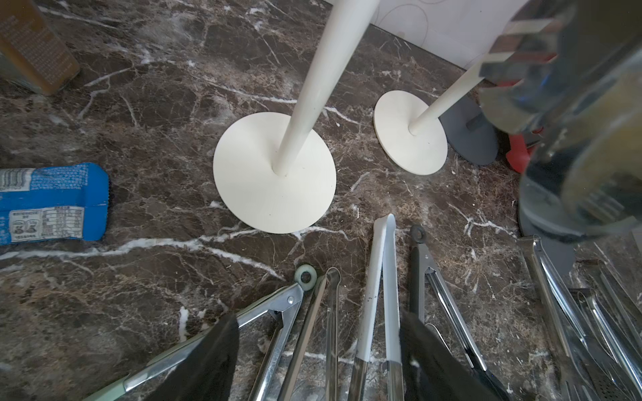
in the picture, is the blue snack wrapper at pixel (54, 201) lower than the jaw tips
No.

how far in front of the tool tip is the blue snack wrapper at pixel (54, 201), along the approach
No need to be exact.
About 9 cm.

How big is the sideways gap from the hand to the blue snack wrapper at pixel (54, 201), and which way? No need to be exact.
Left 20 cm.

